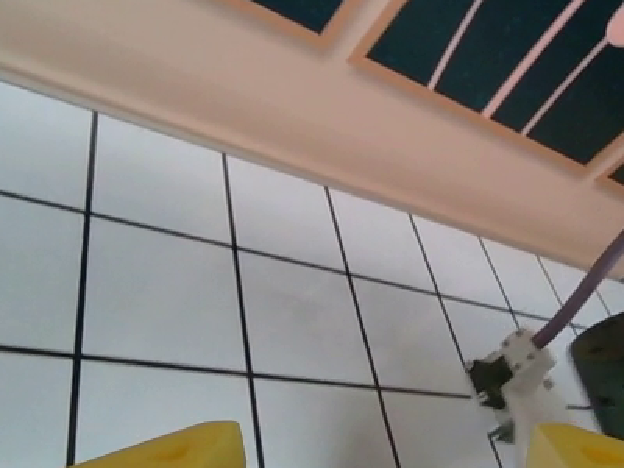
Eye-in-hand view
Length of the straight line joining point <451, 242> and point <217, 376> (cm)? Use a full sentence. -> From point <451, 242> to point <217, 376> it is 32.3 cm.
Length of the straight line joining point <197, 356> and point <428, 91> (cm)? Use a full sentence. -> From point <197, 356> to point <428, 91> it is 30.9 cm.
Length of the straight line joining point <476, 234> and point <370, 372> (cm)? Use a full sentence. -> From point <476, 234> to point <370, 372> it is 28.0 cm.
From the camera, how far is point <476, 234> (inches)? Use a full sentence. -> The range from the camera to point <476, 234> is 26.1 in.
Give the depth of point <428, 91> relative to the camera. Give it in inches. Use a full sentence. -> The camera sees point <428, 91> at a depth of 21.2 in.
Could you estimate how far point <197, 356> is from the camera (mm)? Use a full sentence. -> Point <197, 356> is at a depth of 372 mm.
